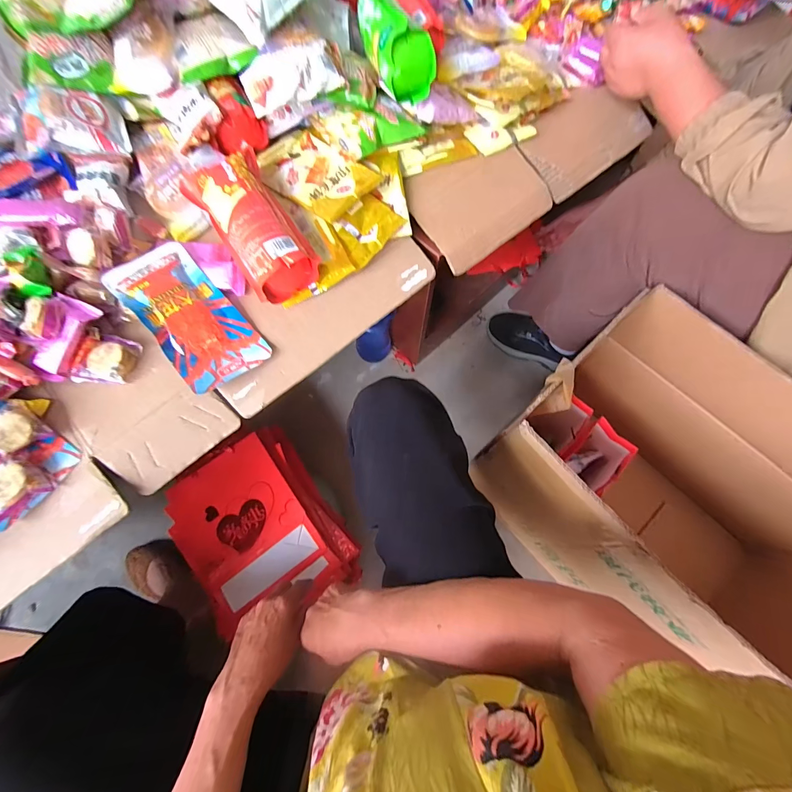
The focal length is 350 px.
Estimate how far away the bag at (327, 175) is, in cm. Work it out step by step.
Edge pixels: (269, 146), (360, 199)
True span ≈ 14.7 cm
Span in pixels = √((360 − 269)² + (199 − 146)²) = 105 px
Distance = focal length × true span / span in pixels = 350 × 14.7 / 105 = 49.0 cm
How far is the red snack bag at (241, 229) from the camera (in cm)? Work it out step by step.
Edge pixels: (200, 164), (296, 294)
True span ≈ 20.4 cm
Span in pixels = √((296 − 200)² + (294 − 164)²) = 162 px
Distance = focal length × true span / span in pixels = 350 × 20.4 / 162 = 44.1 cm
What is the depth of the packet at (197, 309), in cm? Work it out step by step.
Edge pixels: (137, 258), (237, 377)
True span ≈ 18.8 cm
Span in pixels = √((237 − 137)² + (377 − 258)²) = 155 px
Distance = focal length × true span / span in pixels = 350 × 18.8 / 155 = 42.5 cm
